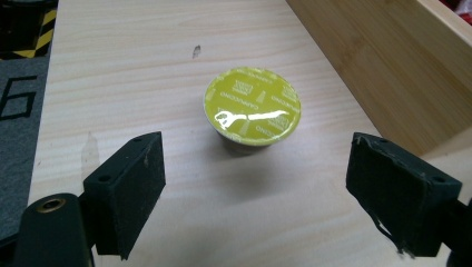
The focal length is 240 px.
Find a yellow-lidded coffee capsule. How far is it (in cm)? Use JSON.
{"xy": [252, 106], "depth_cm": 12.1}
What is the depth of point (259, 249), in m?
0.126
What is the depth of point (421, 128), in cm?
14.3
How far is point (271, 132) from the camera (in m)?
0.115
